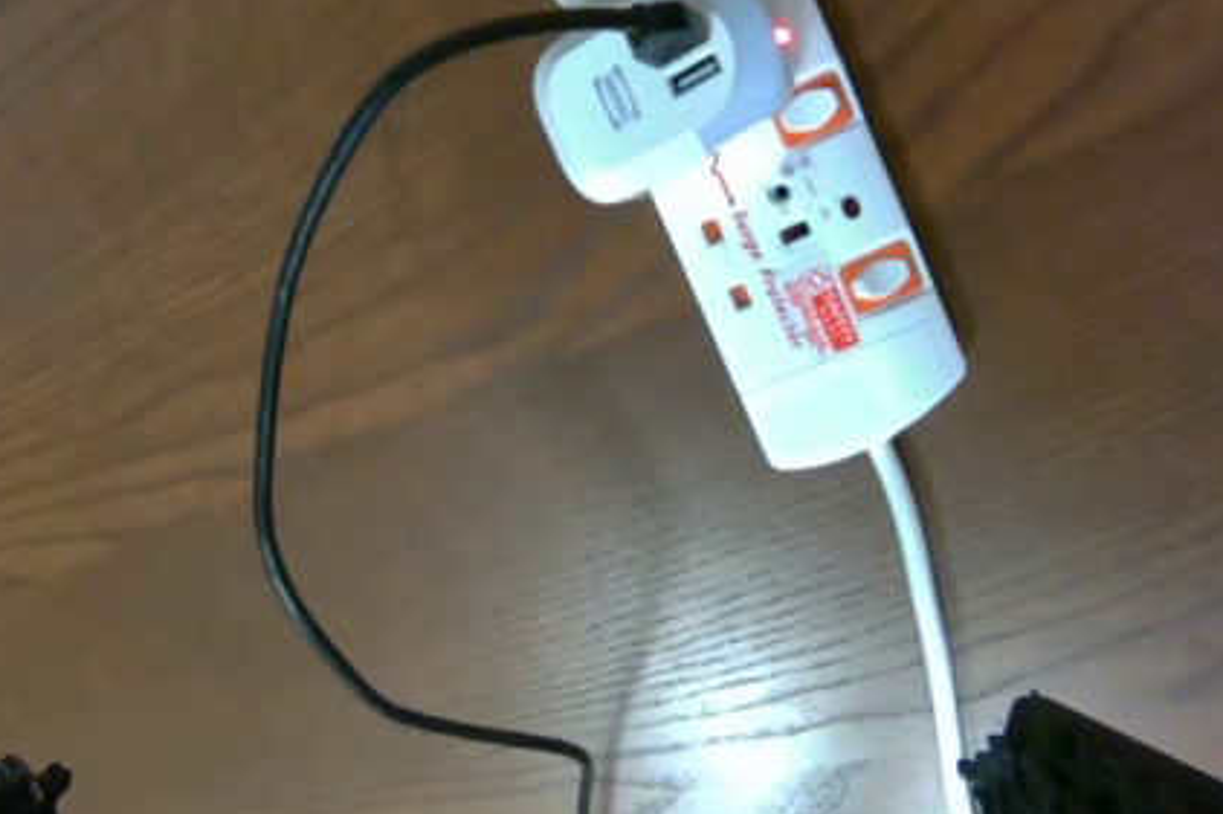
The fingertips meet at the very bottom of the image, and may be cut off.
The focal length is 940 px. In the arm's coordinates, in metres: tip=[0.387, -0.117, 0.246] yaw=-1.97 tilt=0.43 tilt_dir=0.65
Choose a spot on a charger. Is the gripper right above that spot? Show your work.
Charger: at (656, 94)
Going straight down, the gripper lands at: (750, 428)
Offset right in the image ≈ -0.026 m
Offset up in the image ≈ 0.099 m
Image right, in the arm's axes = (cos(yaw), sin(yaw)) = (cos(-1.97), sin(-1.97)) = (-0.389, -0.921)
Image up, in the arm's axes = (-sin(yaw), cos(yaw)) = (0.921, -0.389)
Move = offset right * image right + offset up * image up = -0.026 * (-0.389, -0.921) + 0.099 * (0.921, -0.389) = (0.101, -0.015) m
Target = tip + move = (0.387, -0.117) + (0.101, -0.015) = (0.488, -0.132) m
Length of the move = sqrt(0.101^2 + (-0.015)^2) = 0.102 m
Lined up (within 0.02 m)? 0.102 >= 0.02, so no
